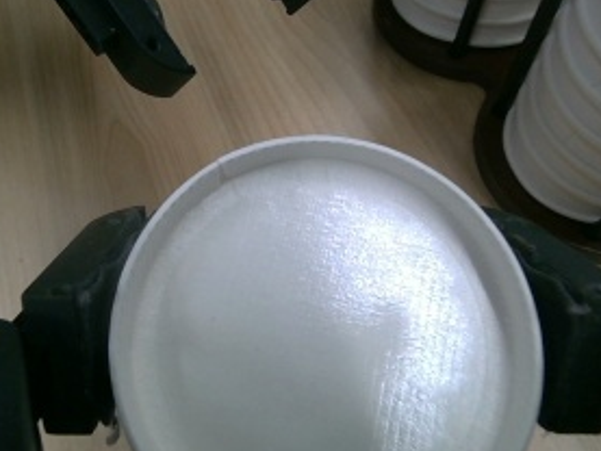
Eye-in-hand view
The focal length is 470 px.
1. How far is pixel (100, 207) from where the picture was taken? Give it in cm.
About 22.9 cm
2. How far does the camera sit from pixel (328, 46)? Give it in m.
About 0.253 m
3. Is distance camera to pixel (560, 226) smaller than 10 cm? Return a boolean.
False
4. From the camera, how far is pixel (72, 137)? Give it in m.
About 0.246 m
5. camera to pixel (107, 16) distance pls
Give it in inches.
About 4.5 in
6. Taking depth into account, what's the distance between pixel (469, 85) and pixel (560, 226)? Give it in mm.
About 83 mm
